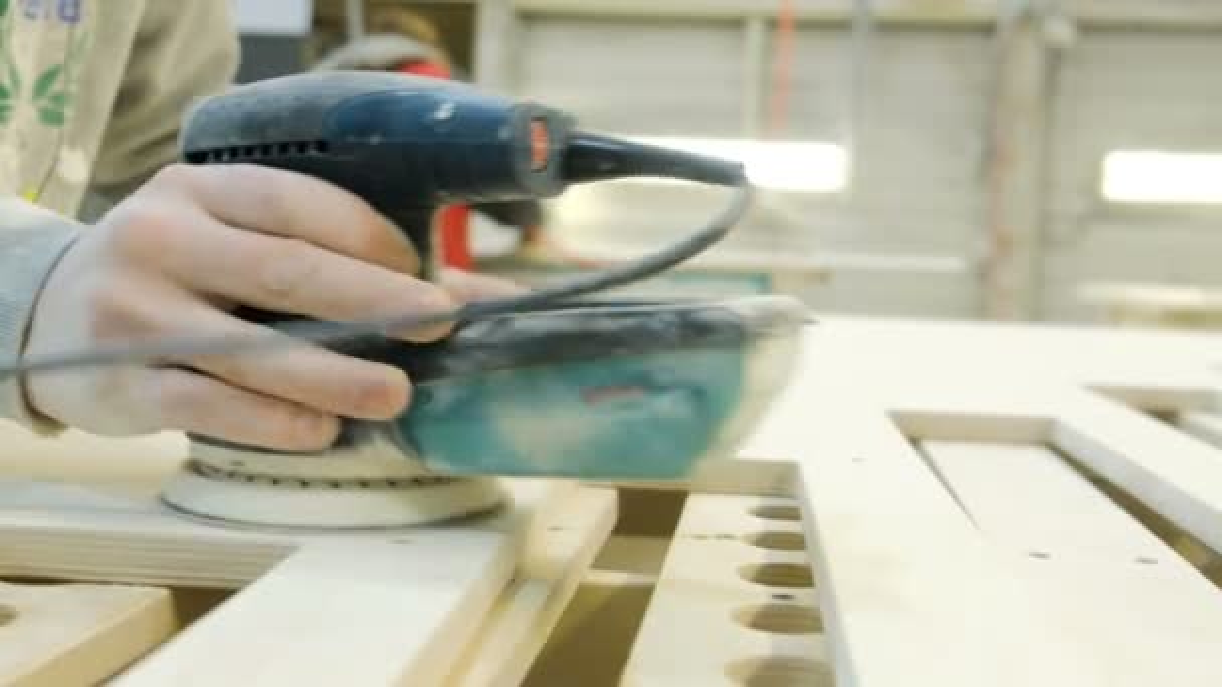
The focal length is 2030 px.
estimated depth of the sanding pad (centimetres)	73.6
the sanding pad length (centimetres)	12.3
